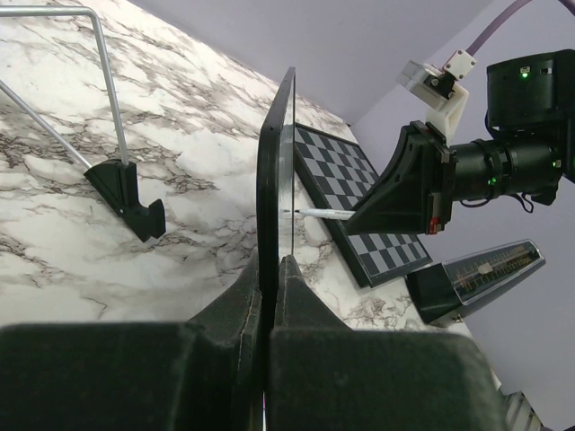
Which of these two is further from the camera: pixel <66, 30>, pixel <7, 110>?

Pixel <66, 30> is the more distant one.

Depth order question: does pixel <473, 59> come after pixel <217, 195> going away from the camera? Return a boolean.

False

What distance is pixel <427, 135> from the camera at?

Roughly 32.6 cm.

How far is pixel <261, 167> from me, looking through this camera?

Maybe 9.7 cm.

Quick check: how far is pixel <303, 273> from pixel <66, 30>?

Somewhere around 37.5 cm.

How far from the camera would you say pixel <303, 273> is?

I'd say 42.8 cm.

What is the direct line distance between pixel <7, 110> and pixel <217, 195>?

Straight line: 19.6 cm.

